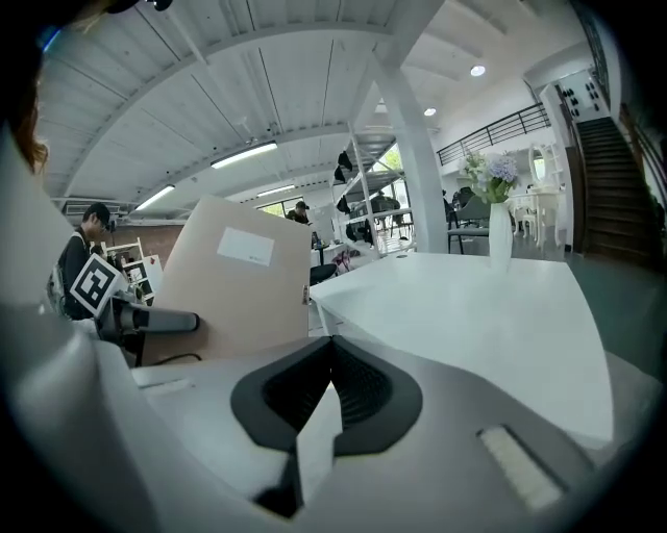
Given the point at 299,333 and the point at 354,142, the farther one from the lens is the point at 354,142.
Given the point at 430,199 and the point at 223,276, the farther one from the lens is the point at 430,199.
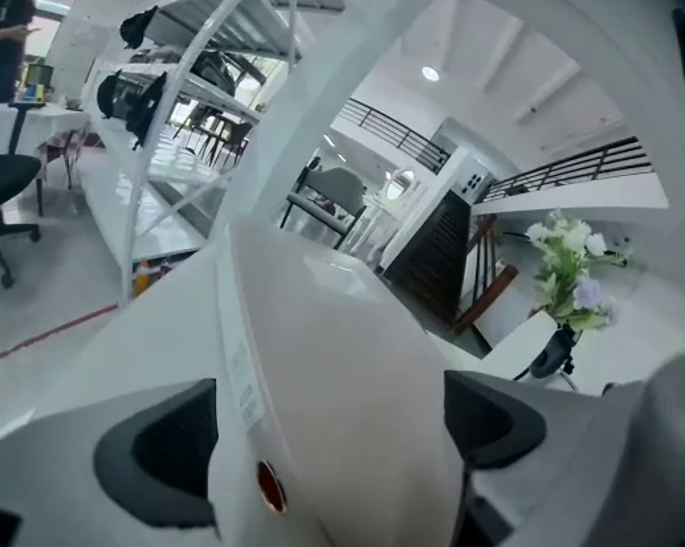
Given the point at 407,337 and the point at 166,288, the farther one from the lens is the point at 407,337.
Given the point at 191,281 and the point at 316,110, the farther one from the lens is the point at 316,110.
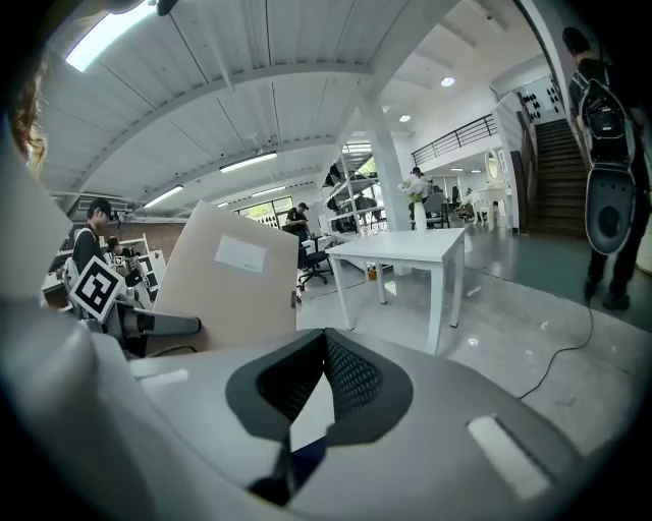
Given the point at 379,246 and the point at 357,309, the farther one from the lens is the point at 357,309.
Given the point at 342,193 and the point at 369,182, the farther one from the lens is the point at 342,193.
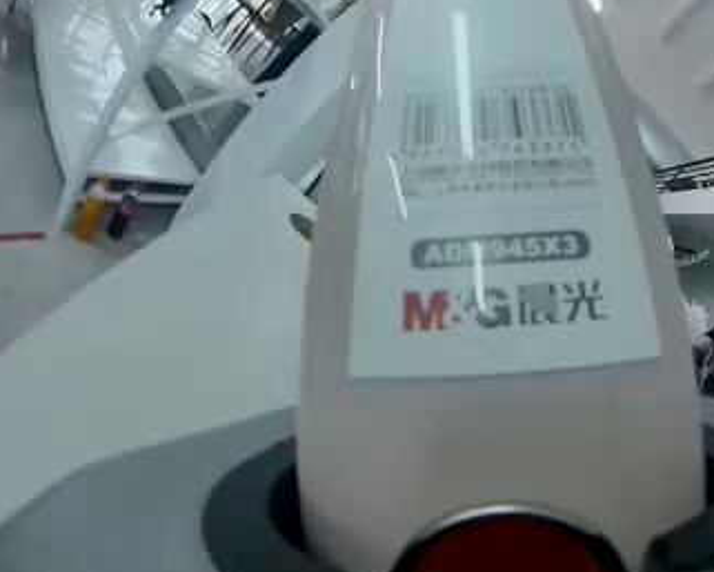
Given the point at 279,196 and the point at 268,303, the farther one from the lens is the point at 279,196.
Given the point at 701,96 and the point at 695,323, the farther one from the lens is the point at 701,96.
